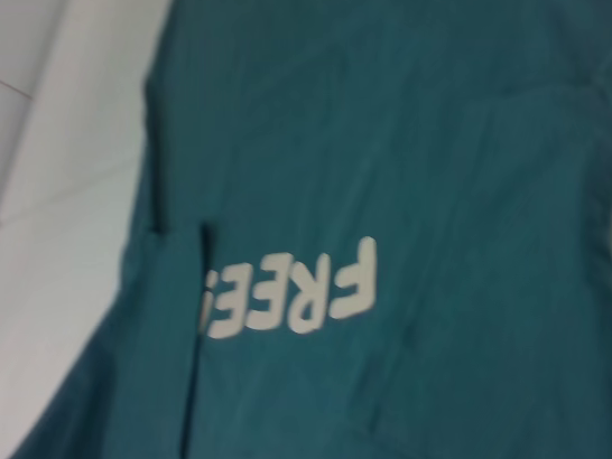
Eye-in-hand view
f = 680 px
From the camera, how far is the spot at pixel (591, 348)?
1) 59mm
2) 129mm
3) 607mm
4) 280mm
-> 4
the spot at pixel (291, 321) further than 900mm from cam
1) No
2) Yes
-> 1
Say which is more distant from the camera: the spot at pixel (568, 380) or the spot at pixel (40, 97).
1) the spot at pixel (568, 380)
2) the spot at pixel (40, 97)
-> 2
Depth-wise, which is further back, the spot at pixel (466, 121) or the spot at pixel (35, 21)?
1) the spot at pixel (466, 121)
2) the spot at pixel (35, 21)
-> 2
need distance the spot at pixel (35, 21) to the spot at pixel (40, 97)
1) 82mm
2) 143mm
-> 2
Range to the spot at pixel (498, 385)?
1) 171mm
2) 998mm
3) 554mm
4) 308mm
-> 4
